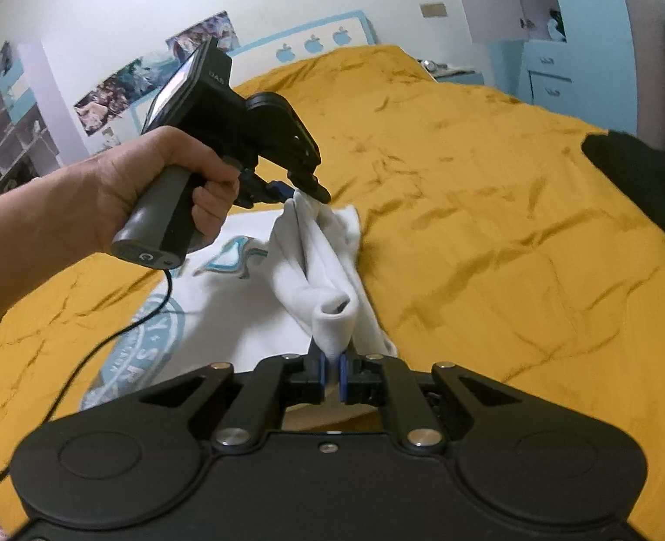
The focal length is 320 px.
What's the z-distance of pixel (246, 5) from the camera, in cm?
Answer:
132 cm
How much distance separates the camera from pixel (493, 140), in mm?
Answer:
413 mm
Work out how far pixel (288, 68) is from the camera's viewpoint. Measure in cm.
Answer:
136 cm
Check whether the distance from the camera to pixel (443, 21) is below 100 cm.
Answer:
nope
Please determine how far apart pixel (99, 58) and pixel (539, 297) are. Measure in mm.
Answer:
2390 mm
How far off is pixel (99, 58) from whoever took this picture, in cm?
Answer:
130 cm
